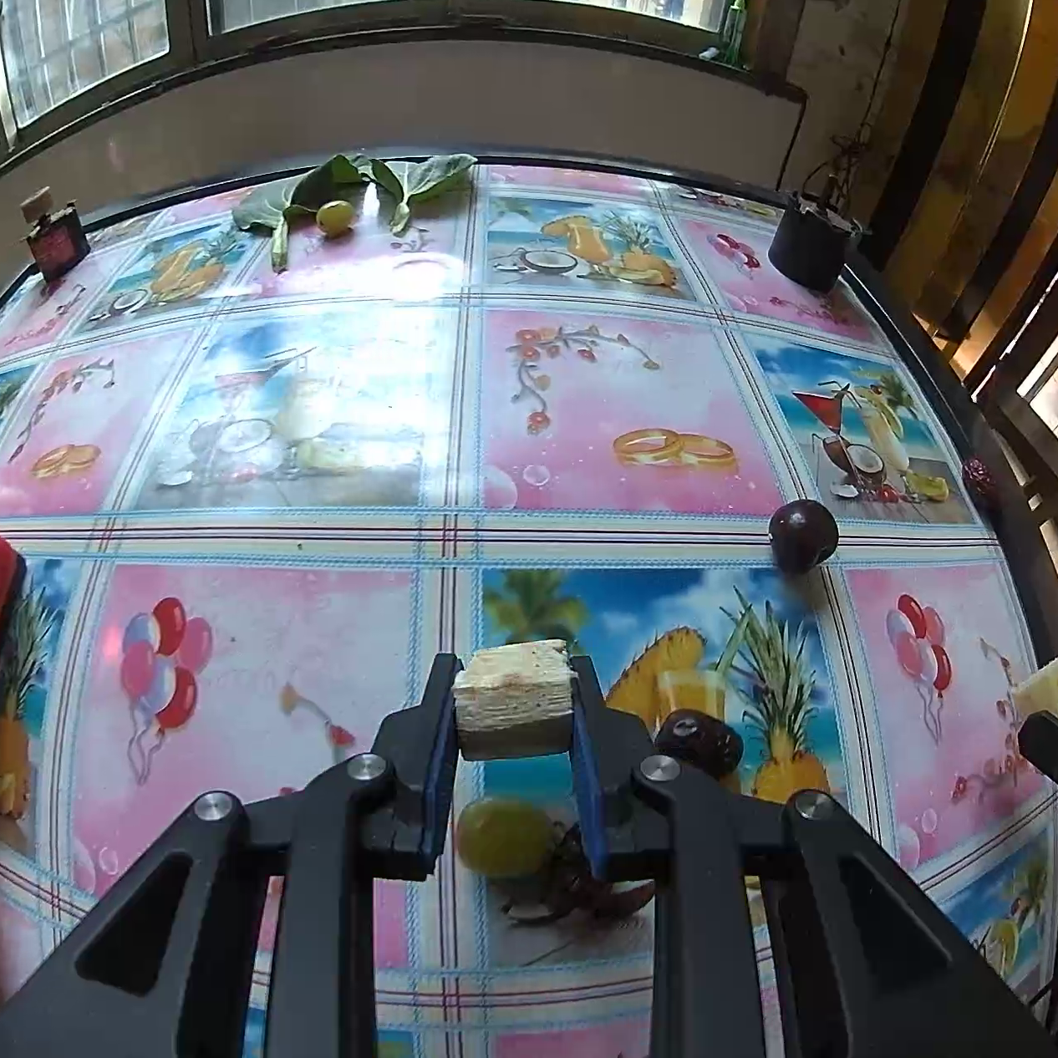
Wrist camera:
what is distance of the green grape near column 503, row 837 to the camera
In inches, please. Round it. 4 in, roughly.
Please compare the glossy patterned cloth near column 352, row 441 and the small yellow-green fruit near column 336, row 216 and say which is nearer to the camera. The glossy patterned cloth sits closer.
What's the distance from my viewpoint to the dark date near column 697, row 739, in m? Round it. Roughly 0.13 m.
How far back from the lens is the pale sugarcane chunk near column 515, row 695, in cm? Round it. The depth is 10 cm.
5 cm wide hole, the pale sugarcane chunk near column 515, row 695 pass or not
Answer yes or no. yes
